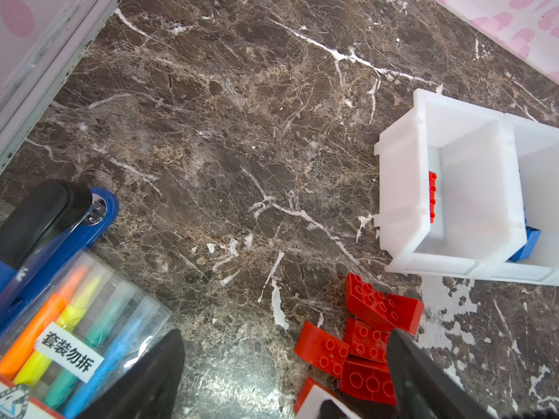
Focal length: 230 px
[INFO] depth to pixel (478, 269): 26.5 centimeters.
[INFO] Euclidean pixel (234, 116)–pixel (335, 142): 12.9 centimeters.
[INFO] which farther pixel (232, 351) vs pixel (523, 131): Pixel (523, 131).
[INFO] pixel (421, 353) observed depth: 7.8 centimeters.
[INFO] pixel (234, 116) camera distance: 27.6 centimeters.
